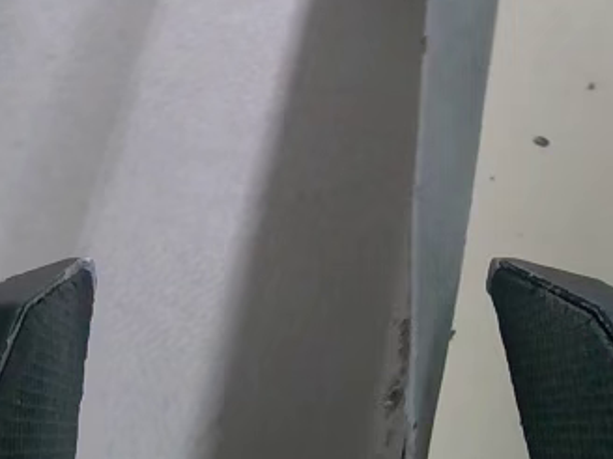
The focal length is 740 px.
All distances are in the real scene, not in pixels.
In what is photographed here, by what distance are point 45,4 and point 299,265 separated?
0.243 ft

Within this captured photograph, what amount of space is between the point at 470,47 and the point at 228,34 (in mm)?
52

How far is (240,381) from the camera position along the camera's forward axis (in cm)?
12.2

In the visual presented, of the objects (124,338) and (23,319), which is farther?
(124,338)

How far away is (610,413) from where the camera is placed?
0.247ft

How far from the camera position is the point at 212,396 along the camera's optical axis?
0.120m

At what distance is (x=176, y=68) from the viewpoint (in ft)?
0.468

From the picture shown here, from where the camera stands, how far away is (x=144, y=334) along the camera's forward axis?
12.3 centimetres

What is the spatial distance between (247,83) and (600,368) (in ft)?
0.291

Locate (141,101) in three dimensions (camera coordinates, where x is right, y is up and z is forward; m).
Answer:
(-0.032, 0.025, 0.139)

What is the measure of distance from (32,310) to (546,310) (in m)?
0.059

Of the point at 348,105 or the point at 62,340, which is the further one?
the point at 348,105

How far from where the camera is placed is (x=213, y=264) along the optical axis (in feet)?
0.425

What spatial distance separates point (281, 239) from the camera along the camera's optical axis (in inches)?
5.19

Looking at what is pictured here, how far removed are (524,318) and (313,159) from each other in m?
0.054

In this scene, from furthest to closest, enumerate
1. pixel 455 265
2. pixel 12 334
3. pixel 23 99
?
pixel 23 99, pixel 455 265, pixel 12 334

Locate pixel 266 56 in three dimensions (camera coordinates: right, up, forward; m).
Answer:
(-0.008, 0.034, 0.145)

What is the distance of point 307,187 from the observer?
0.135 meters

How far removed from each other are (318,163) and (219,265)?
27 mm

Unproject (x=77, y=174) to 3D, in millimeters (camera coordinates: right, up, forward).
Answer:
(-42, 10, 132)

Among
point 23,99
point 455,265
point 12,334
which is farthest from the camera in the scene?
point 23,99

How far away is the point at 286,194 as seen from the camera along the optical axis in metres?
0.135
